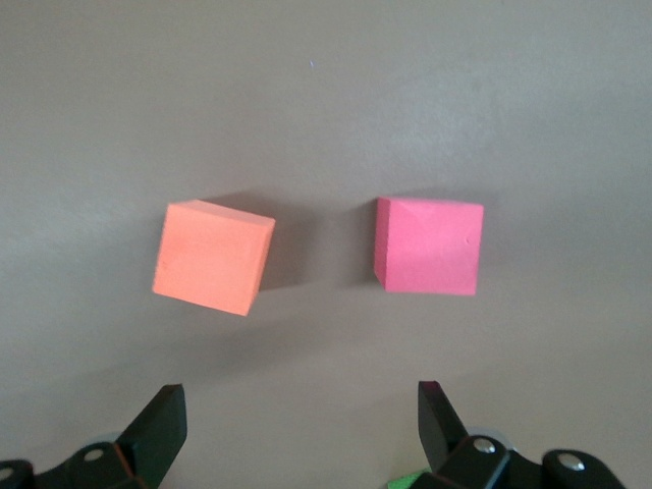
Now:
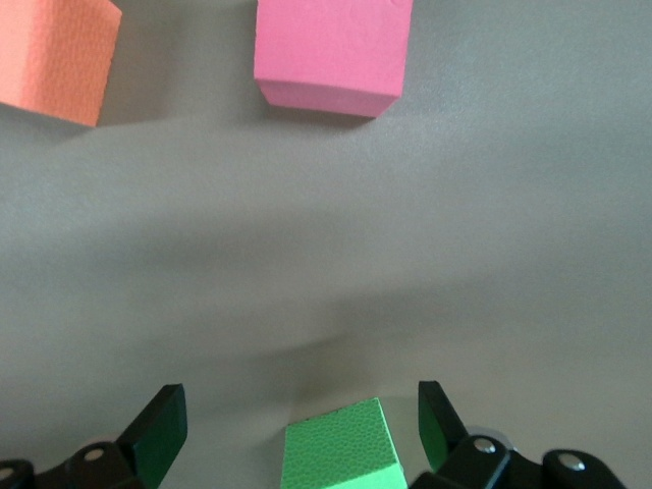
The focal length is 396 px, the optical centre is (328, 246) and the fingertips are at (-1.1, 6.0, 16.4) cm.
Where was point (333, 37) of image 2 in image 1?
[432, 265]
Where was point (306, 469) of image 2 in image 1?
out of view
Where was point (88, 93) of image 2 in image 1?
[260, 278]
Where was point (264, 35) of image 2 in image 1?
[391, 266]
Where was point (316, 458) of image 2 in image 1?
out of view
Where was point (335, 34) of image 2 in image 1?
[433, 263]
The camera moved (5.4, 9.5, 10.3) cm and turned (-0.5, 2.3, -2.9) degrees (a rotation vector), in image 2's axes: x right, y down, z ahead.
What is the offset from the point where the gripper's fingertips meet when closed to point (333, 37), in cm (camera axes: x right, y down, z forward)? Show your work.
Match in image 1: (432, 265)
Lens distortion: small
Corrected for the turn = (432, 265) rotated by (0.5, -2.3, 2.9) degrees = (414, 266)
Disparity in y = 266 - 37 = 229 px
Pixels from centre = 266 - 246 = 20 px
Depth = (focal length * move down - pixels from centre * move ahead) / disparity = (396 * 9.5 - 20 * 10.3) / 229 = (3762 - 206) / 229 = 3556 / 229 = 15.5 cm
Right of the camera = (x - centre x) * depth / focal length = (333 - 328) * 15.5 / 396 = 0.2 cm
Down from the camera = (y - centre y) * depth / focal length = (37 - 246) * 15.5 / 396 = -8.2 cm
From the fingertips = (right, down, depth) - fingertips = (0.2, -8.2, 15.5) - (-1.1, 6.0, 16.4) = (1.3, -14.2, -0.9) cm
Would closing now pinch that exact spot? no
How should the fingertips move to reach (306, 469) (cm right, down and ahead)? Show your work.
Match in image 1: out of view, so can't triangulate
Depth by eye ≈ 20.3 cm
Right of the camera ≈ -1.2 cm
Down from the camera ≈ 11.6 cm
From the fingertips = (right, down, depth) - fingertips = (-1.2, 11.6, 20.3) - (-1.1, 6.0, 16.4) = (-0.1, 5.6, 3.9) cm
Would closing now pinch that exact spot? no
